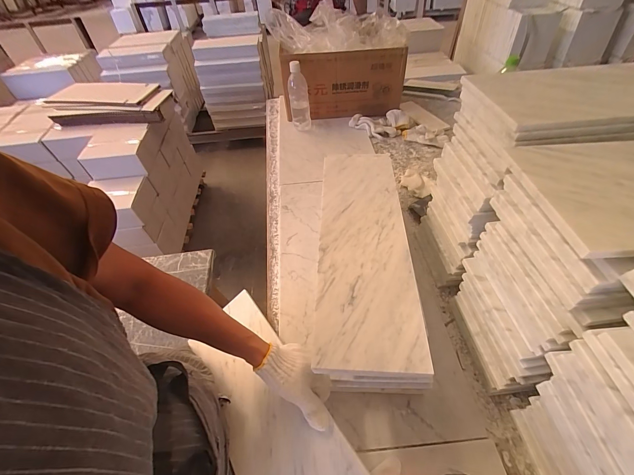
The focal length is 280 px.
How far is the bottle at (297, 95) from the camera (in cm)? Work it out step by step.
Edges: (294, 60), (302, 130)
Real span ≈ 23.4 cm
Apparent span = √((302 − 294)² + (130 − 60)²) = 70 px
Depth = focal length × real span ÷ apparent span = 280 × 23.4 ÷ 70 = 93.6 cm
